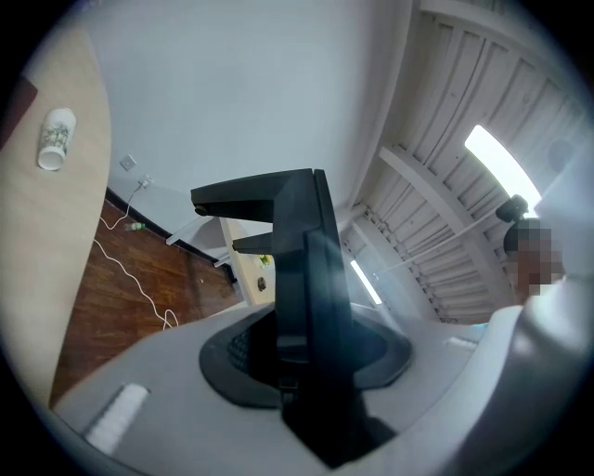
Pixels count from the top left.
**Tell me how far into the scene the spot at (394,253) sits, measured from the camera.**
About 227.0 centimetres from the camera.

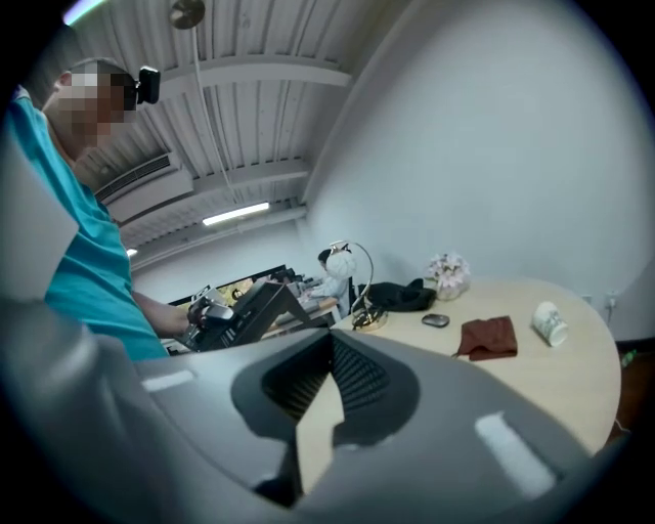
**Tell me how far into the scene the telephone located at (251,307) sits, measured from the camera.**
About 26.3 centimetres from the camera.

